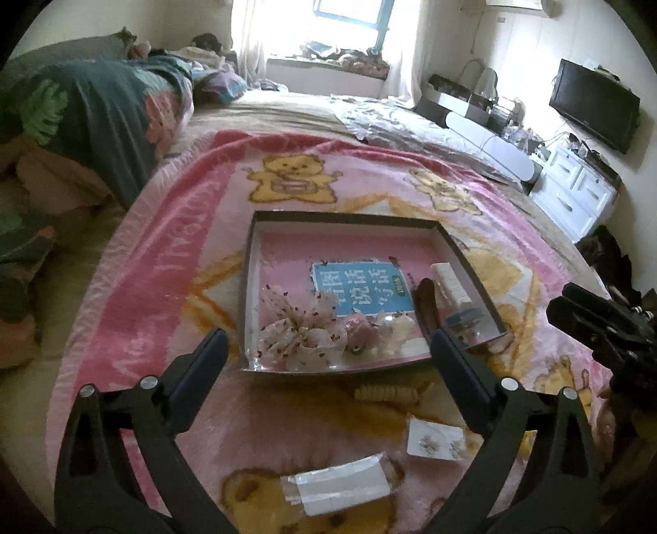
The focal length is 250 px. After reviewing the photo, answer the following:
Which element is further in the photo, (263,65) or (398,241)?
(263,65)

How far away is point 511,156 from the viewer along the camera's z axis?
4.578 ft

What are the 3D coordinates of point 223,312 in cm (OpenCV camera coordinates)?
(-11.5, 5.6, 25.9)

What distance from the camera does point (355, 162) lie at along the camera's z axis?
59.3 cm

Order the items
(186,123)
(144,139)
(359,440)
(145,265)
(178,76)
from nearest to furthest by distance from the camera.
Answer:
(359,440) < (145,265) < (144,139) < (178,76) < (186,123)

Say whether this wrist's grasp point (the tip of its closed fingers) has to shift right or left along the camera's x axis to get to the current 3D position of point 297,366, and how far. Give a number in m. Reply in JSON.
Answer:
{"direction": "left", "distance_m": 0.025}

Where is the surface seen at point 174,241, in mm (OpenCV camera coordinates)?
(-222, -29, 318)

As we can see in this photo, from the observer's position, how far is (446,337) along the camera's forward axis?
0.317 feet

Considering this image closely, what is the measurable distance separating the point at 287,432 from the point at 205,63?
2.282 m

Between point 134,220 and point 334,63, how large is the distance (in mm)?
2774

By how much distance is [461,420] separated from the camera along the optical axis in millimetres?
200

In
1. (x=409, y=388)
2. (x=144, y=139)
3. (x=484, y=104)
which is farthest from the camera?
(x=484, y=104)

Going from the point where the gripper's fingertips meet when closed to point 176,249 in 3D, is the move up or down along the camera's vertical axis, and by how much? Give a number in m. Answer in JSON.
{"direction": "up", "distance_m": 0.052}

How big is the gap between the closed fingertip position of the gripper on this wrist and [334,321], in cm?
11.5

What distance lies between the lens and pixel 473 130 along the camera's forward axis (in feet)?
5.607

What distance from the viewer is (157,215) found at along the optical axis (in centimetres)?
34.6

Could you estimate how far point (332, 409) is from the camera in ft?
0.663

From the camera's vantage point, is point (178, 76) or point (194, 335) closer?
point (194, 335)

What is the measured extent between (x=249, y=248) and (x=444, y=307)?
0.840 ft

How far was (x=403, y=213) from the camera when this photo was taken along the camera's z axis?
462 millimetres

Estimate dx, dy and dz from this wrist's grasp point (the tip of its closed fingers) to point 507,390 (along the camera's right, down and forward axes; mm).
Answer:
(57, 6, -73)

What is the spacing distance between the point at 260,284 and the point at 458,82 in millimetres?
3314

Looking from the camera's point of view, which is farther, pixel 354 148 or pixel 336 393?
pixel 354 148

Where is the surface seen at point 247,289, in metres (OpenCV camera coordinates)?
(-0.086, 0.030, 0.262)

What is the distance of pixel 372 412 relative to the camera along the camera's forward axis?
20.4 centimetres

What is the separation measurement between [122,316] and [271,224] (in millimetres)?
239

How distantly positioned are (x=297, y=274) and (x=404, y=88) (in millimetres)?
2792
